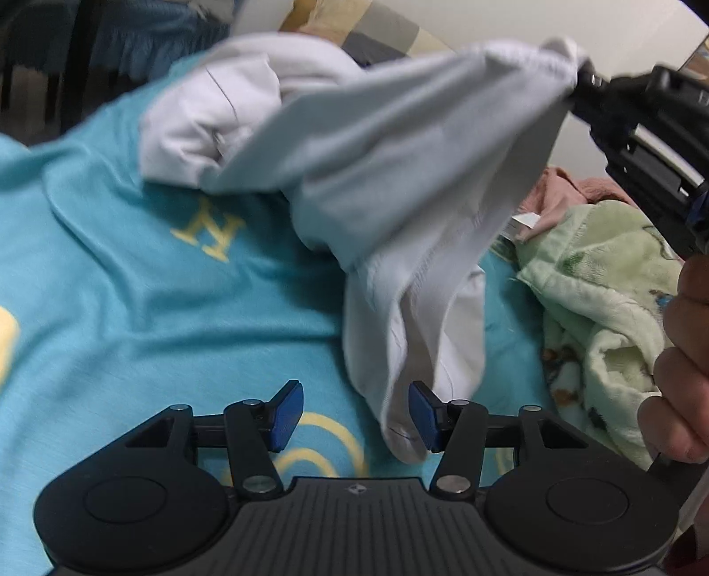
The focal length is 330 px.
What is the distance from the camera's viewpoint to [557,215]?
463 millimetres

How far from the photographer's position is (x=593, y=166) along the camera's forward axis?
0.854 m

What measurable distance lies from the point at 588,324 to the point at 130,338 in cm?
42.0

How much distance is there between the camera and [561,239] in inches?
15.57

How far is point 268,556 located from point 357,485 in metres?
0.025

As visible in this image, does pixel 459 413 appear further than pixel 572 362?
No

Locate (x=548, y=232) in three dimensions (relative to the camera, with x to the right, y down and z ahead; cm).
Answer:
(28.5, -11.2, 43.0)

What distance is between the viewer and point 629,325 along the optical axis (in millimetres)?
274

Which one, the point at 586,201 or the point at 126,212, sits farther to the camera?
the point at 586,201

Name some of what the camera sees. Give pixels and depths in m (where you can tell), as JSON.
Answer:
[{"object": "bed", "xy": [133, 289], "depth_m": 0.154}, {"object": "white garment", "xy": [382, 145]}]

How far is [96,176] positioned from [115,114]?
0.107 meters

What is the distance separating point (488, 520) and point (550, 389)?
1.249 feet

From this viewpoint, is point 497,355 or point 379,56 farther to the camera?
point 379,56

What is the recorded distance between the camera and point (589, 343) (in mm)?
301

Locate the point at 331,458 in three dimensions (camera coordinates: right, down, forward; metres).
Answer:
(-0.015, 0.080, 0.162)

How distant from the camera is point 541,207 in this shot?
0.495 metres

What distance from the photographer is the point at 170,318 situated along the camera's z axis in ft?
0.535

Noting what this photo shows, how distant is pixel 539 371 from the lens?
380 mm
